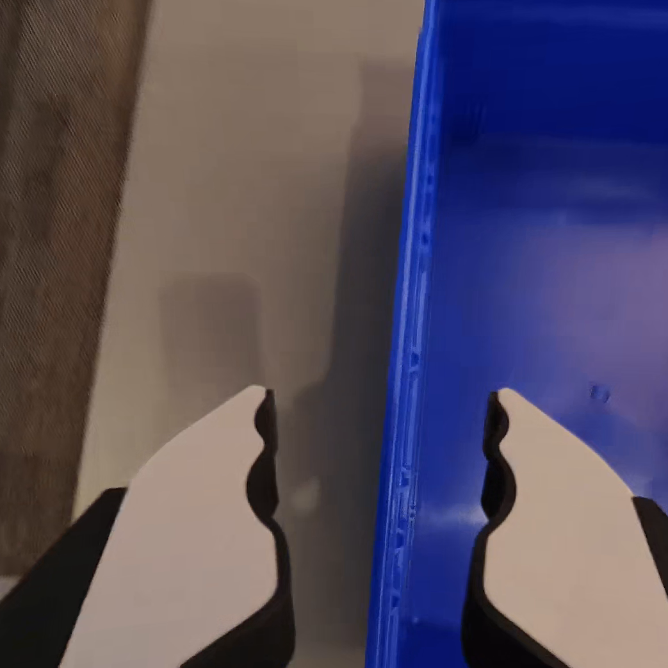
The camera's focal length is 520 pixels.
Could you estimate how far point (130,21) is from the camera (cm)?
121.5
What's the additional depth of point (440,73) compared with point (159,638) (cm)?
17.8
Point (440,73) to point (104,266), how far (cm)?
100.4
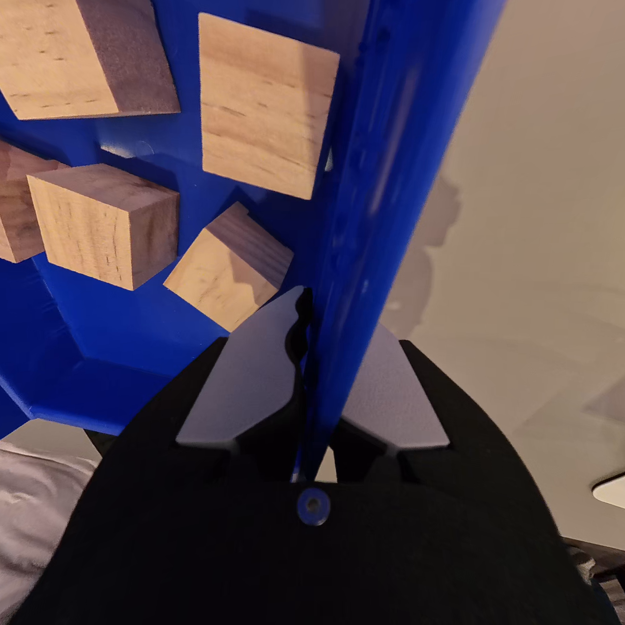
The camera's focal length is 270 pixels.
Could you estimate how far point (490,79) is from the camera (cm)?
10.0
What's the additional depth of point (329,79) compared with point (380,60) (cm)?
2.3
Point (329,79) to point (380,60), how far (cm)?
2.9
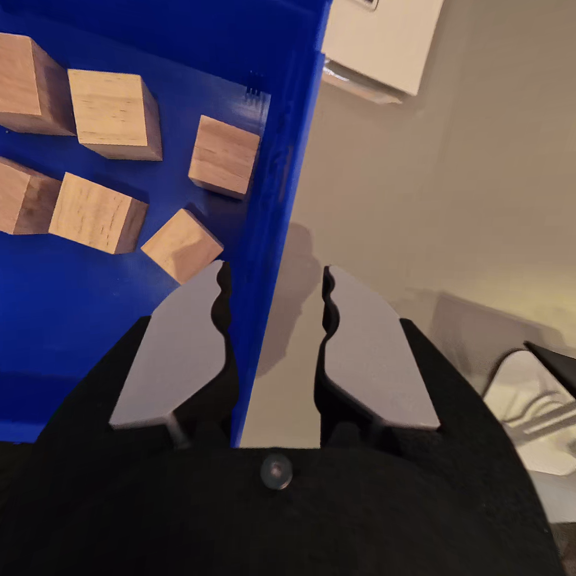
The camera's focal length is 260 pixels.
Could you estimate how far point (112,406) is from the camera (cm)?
6.1
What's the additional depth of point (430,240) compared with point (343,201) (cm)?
5.7
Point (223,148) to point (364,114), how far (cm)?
13.2
